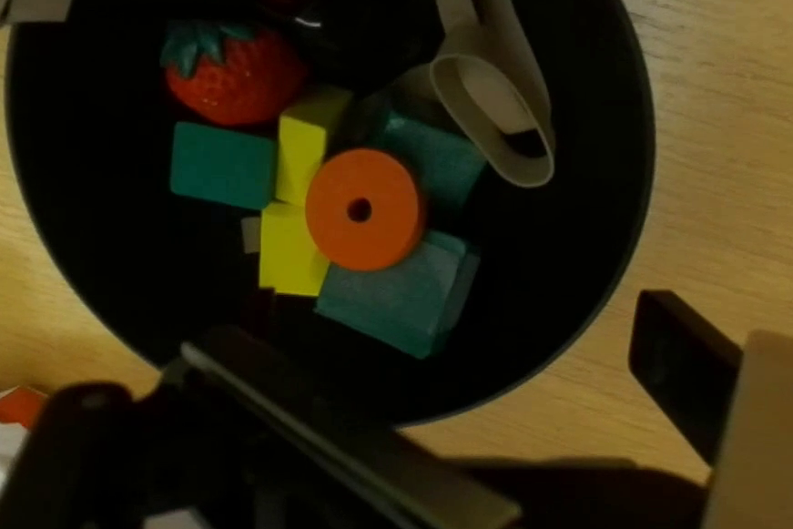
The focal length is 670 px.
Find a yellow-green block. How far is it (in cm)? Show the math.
Pixel: (310, 120)
Edge pixels: (275, 197), (326, 85)
Span in pixels = √((326 − 275)² + (197 − 85)²) = 123 px
True span ≈ 4.0 cm
Distance from the camera = focal length × true span / span in pixels = 670 × 4.0 / 123 = 21.8 cm
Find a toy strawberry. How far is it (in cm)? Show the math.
Pixel: (237, 70)
Edge pixels: (165, 69), (304, 81)
Span in pixels = √((304 − 165)² + (81 − 69)²) = 140 px
True span ≈ 4.2 cm
Distance from the camera = focal length × true span / span in pixels = 670 × 4.2 / 140 = 20.1 cm
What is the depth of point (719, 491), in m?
0.078
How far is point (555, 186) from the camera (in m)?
0.205
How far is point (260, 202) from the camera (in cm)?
21.5
